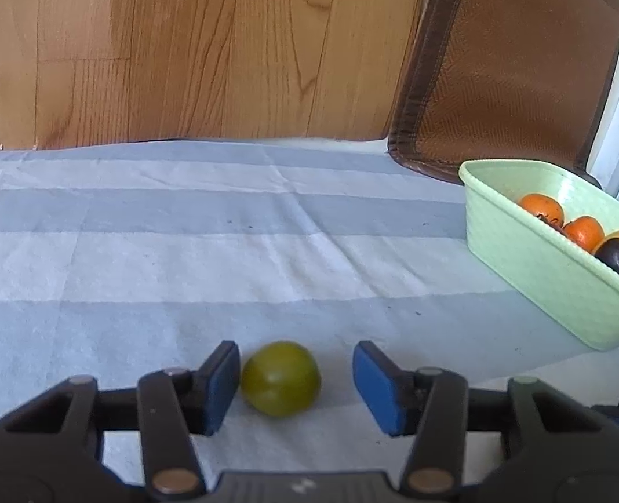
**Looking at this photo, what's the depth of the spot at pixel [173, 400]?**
0.08 metres, roughly.

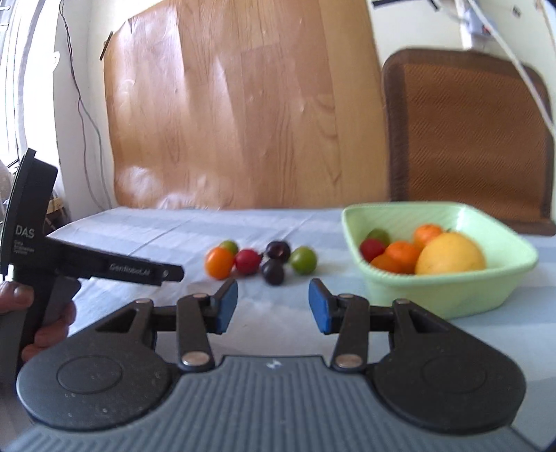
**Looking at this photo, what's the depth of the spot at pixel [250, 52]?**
0.44 metres, roughly.

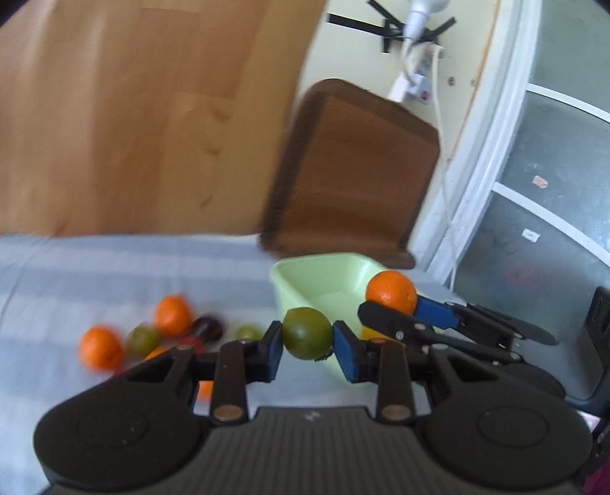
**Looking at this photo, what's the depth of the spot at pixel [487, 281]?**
0.56 metres, roughly.

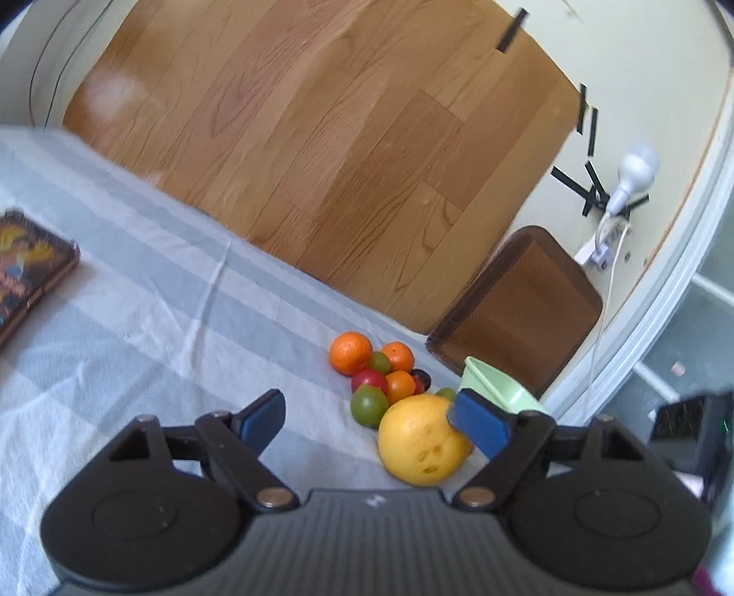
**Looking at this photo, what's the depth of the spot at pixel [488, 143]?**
0.49 metres, roughly.

